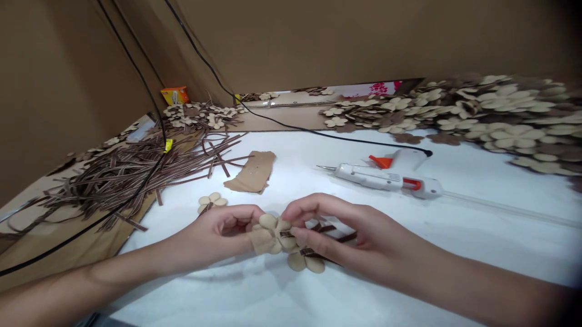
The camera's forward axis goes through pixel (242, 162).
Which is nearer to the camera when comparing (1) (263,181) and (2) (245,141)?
(1) (263,181)

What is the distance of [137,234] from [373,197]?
339mm

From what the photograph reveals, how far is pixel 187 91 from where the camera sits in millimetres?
479

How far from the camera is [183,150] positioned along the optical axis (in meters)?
0.340

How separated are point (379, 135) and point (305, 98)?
0.319m

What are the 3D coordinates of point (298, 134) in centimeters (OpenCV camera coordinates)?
(13.3, -9.0, 34.2)

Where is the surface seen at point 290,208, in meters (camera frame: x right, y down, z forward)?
(0.043, 0.053, 0.127)

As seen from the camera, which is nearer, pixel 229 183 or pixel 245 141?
pixel 229 183

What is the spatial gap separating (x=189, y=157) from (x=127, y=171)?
0.123 metres

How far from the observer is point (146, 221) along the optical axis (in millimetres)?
217

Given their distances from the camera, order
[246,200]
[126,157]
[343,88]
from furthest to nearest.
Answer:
[343,88]
[126,157]
[246,200]

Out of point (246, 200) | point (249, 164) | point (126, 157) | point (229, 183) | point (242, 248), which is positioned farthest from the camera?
point (126, 157)

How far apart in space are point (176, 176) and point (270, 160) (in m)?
0.188

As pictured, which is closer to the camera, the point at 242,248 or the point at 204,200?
the point at 242,248

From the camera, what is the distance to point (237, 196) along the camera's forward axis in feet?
0.751

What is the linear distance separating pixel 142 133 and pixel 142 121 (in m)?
0.103

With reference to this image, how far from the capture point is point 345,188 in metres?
0.215

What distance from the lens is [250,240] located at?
125 mm

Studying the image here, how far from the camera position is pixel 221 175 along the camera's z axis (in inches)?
10.66

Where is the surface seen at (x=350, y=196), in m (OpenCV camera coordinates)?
(0.154, 0.063, 0.205)

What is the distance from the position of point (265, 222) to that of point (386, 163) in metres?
0.234

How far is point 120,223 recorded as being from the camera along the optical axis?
0.705 ft

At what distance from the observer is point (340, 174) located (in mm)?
221
